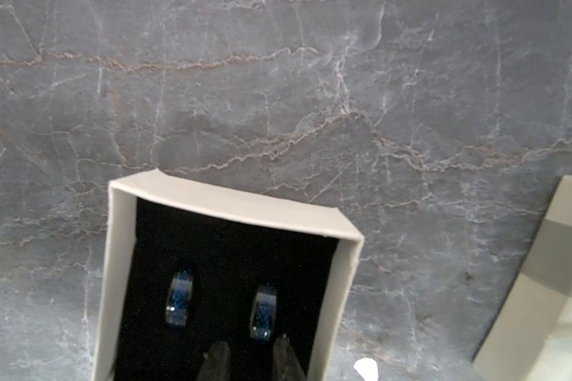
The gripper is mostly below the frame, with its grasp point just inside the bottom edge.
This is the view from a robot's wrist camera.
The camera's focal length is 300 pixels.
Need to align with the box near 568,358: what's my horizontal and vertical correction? Right 101 millimeters; up 3 millimeters.
